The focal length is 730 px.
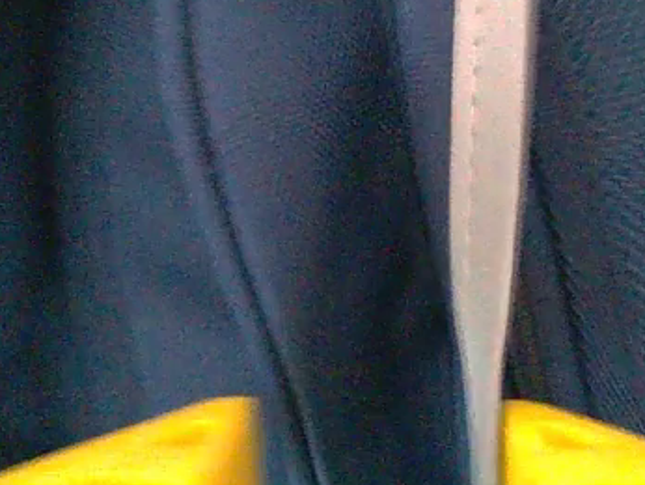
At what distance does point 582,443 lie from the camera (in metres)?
0.080

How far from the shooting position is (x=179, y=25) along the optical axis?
10.9 centimetres

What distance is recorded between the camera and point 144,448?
0.080 metres

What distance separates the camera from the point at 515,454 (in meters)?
0.086

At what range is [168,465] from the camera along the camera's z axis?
0.076 meters

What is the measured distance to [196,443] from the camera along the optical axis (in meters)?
0.082
